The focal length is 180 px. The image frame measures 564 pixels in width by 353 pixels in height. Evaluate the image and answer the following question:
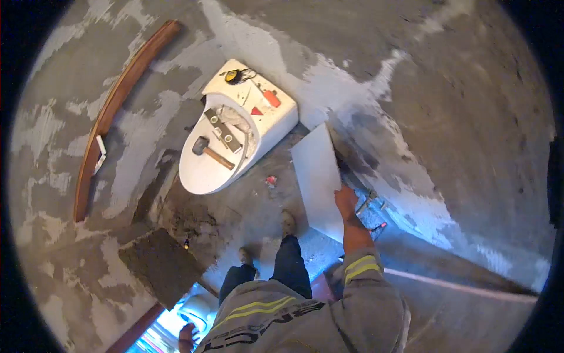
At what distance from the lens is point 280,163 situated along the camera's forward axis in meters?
1.32

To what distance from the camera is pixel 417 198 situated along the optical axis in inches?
23.37

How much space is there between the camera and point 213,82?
0.75 m

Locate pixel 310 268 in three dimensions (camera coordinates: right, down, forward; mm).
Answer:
(197, 692, 1338)

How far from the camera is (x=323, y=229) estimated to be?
1.01 metres

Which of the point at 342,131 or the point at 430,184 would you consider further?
the point at 342,131

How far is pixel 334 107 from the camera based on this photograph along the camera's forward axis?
61.1cm

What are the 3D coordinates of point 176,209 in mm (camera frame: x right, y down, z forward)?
(-932, 225, 1316)

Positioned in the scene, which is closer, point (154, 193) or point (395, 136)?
point (395, 136)

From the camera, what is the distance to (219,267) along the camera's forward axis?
1343mm

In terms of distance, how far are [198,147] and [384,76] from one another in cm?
80.1

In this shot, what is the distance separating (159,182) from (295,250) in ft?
4.21

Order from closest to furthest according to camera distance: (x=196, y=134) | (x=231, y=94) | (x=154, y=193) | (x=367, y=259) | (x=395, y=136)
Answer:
(x=367, y=259) < (x=395, y=136) < (x=231, y=94) < (x=196, y=134) < (x=154, y=193)

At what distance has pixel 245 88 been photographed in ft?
2.43

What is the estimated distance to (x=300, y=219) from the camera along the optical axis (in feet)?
4.32

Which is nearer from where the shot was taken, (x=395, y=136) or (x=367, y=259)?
(x=367, y=259)

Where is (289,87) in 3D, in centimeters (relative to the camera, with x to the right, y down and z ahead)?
(1.4, -42.8, 74.0)

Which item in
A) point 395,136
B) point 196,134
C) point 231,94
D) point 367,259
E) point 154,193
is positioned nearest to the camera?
point 367,259

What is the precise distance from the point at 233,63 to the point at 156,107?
1.776 ft

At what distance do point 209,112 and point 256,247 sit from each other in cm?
99.7

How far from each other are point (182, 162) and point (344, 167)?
967 mm

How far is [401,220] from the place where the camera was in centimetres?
95.1

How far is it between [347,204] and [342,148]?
16.07 inches
